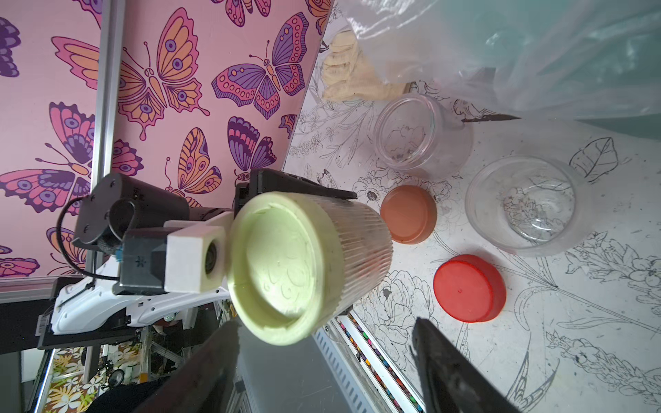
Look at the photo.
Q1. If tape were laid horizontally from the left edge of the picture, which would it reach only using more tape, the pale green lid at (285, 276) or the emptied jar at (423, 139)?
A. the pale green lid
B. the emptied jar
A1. B

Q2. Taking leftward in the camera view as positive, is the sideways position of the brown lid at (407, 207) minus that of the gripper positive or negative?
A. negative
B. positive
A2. A

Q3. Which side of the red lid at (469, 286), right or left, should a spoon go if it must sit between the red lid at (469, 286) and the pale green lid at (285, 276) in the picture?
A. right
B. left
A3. B

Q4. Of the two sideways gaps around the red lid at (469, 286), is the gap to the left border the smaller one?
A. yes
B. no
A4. B

